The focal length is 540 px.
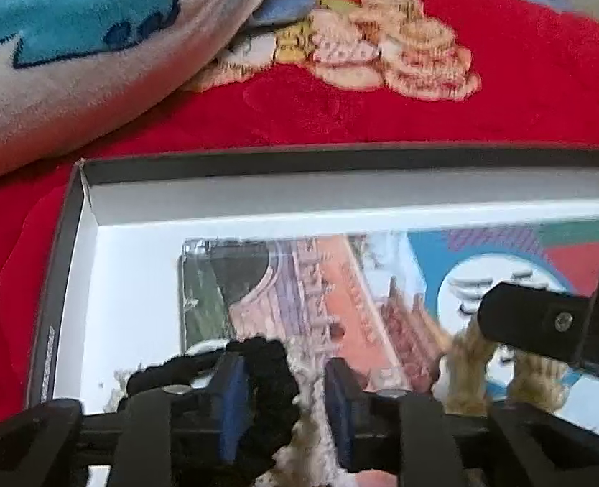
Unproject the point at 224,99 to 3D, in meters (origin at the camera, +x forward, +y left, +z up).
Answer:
(0.345, 0.050, 0.096)

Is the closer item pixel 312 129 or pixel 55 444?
pixel 55 444

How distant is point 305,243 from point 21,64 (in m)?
0.166

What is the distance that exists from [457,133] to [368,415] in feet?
0.874

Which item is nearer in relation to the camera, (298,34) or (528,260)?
(528,260)

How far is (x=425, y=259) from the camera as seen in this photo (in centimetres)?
24.8

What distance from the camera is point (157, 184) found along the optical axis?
0.789 ft

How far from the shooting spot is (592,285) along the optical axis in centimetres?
24.4

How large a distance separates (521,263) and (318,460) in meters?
0.145

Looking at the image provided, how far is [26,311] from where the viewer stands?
0.214 meters

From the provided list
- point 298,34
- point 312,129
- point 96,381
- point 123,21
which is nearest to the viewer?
point 96,381

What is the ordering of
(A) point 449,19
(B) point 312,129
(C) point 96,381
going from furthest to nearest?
(A) point 449,19 > (B) point 312,129 > (C) point 96,381

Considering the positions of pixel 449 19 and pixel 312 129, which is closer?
pixel 312 129

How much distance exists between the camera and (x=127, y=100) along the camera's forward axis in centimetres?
28.3

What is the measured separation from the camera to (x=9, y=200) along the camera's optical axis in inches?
10.33

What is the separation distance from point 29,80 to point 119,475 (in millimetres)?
226

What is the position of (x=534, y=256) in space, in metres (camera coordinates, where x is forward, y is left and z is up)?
(0.255, -0.120, -0.007)

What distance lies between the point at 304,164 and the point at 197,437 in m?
0.175

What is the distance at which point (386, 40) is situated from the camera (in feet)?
1.396

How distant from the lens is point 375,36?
43.0 cm

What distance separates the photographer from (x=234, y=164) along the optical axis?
9.60 inches

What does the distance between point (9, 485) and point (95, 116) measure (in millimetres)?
246

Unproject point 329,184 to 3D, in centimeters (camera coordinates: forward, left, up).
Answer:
(25.6, -1.4, 2.8)
